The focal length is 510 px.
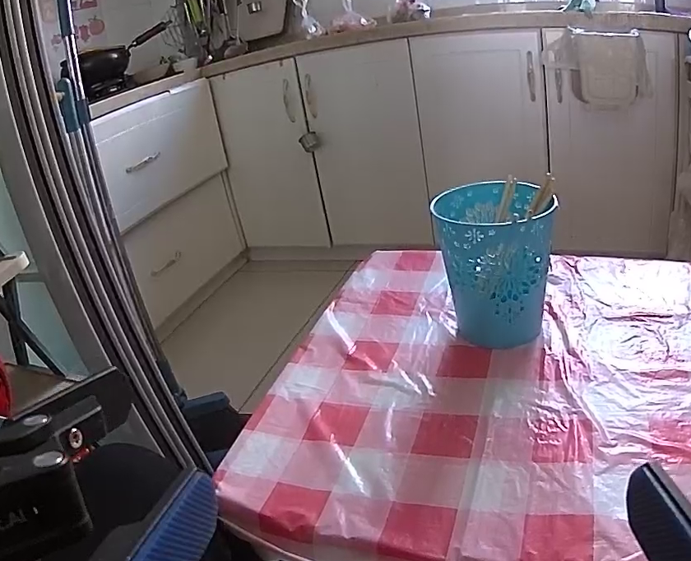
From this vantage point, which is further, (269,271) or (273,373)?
(269,271)

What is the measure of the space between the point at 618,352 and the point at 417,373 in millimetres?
226

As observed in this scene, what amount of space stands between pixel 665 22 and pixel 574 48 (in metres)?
0.291

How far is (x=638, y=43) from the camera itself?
37.59 inches

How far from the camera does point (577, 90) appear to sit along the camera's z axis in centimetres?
115.0

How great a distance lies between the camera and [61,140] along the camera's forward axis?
1.760ft

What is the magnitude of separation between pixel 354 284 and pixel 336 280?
965 millimetres

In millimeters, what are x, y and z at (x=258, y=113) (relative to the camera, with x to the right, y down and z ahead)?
(-300, -558, 1617)

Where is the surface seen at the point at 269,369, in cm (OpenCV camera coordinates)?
(-20.9, 23.7, 135.0)

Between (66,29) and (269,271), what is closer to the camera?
(66,29)

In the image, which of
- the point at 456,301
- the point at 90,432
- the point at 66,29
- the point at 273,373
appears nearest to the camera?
the point at 90,432

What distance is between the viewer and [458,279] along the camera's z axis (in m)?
0.530

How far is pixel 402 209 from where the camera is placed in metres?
1.603

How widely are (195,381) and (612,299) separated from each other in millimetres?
1129

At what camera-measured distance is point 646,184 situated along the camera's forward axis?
1218 millimetres

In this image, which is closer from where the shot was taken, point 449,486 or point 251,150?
point 449,486

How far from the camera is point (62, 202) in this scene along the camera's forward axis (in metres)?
0.542

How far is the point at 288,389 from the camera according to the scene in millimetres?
557

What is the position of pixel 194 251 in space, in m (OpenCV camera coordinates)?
(-0.518, -0.106, 1.684)

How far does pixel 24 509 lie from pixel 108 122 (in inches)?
54.93

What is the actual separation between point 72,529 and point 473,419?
0.422m

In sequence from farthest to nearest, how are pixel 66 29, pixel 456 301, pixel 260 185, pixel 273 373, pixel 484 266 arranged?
pixel 260 185 → pixel 273 373 → pixel 66 29 → pixel 456 301 → pixel 484 266

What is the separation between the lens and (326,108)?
1526 mm
